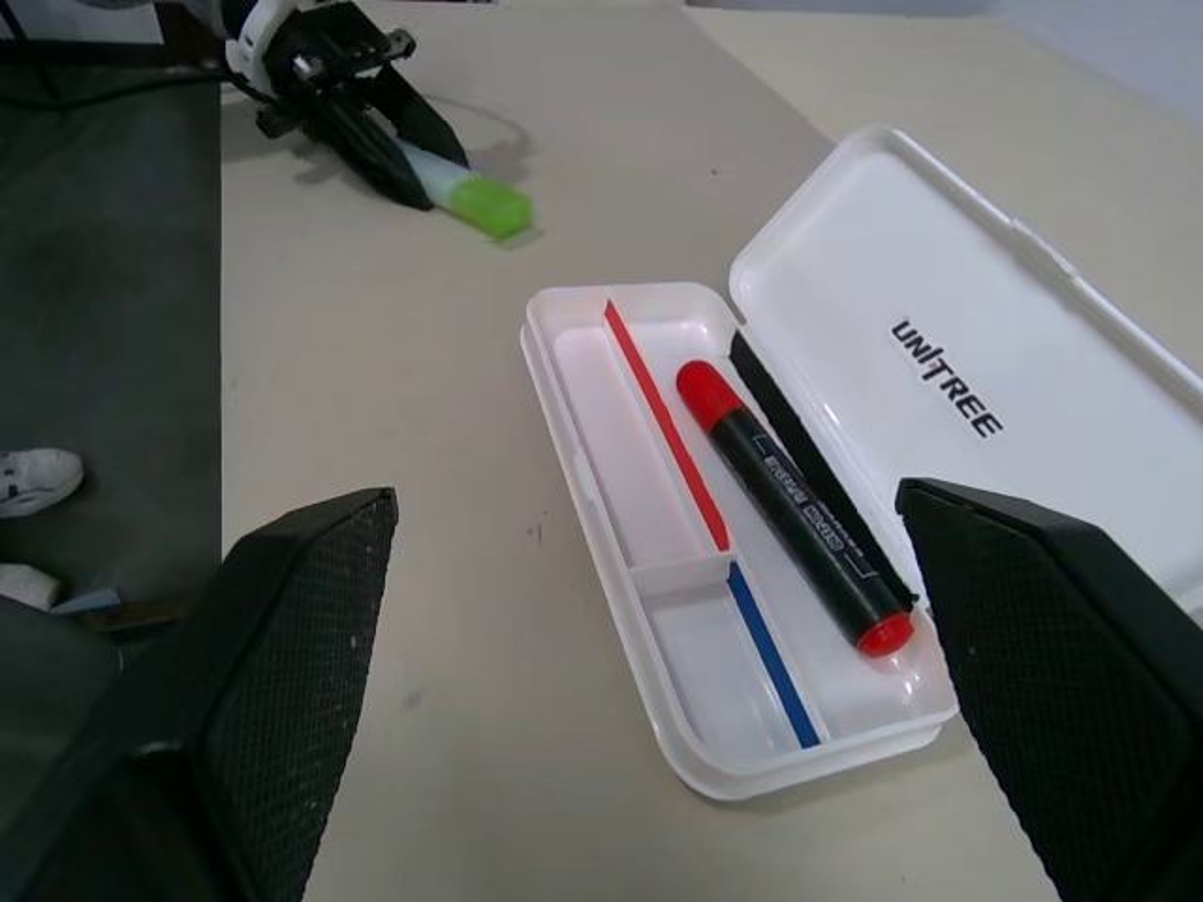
Question: If the camera pans right, does the red marker near [858, 600] leave the frame later or earlier than whatever is at the centre right now?
Answer: later

Question: With image x growing to the right, if the target is the green-ended marker near [470, 196] and the gripper is at the red marker near [858, 600], is the error (target x minus gripper x) negative or positive?
Answer: negative

Question: Considering only the red marker near [858, 600] and the green-ended marker near [470, 196], is the red marker near [858, 600] in the background or the foreground?
Answer: the foreground

